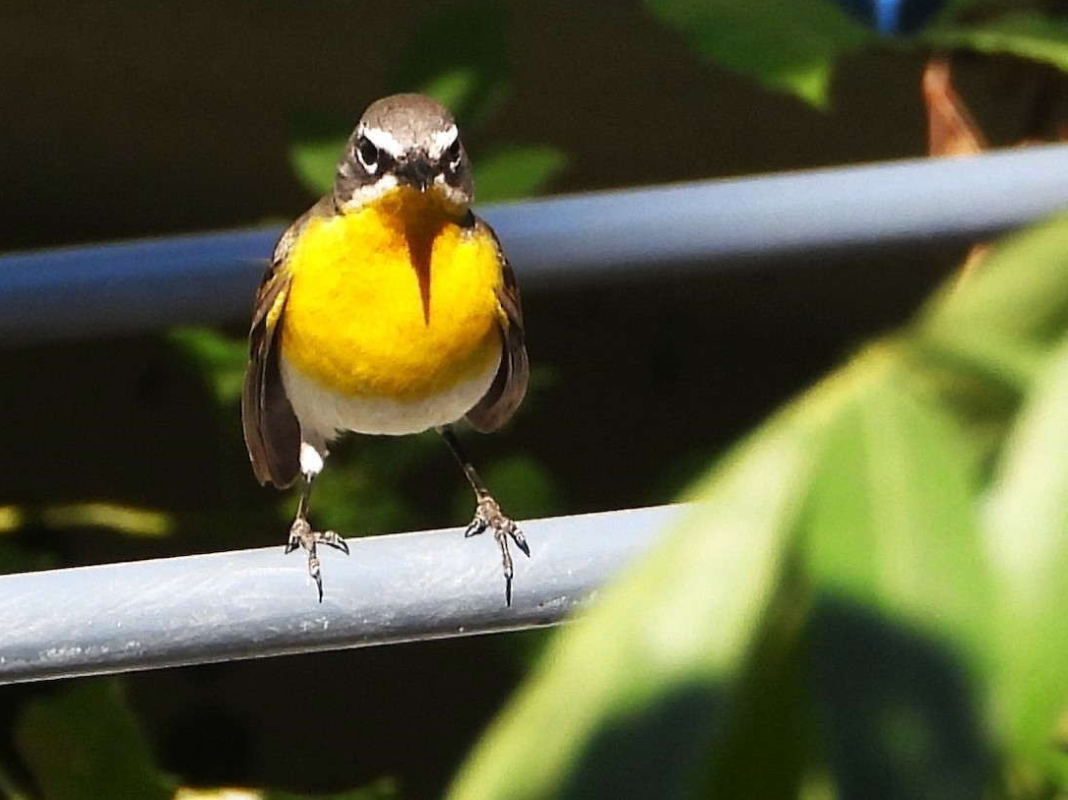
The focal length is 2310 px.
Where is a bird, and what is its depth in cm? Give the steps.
Position in the image: (387, 320)
Edge pixels: (319, 599), (422, 96)
Size in pixels = √((422 - 319)² + (599 - 96)²) = 513 px
True size ≈ 13.0 cm
Depth = focal length × true size / size in pixels = 2310 × 13.0 / 513 = 58.5 cm
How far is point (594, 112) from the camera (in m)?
0.768
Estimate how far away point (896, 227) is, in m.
0.458
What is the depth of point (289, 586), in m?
0.387
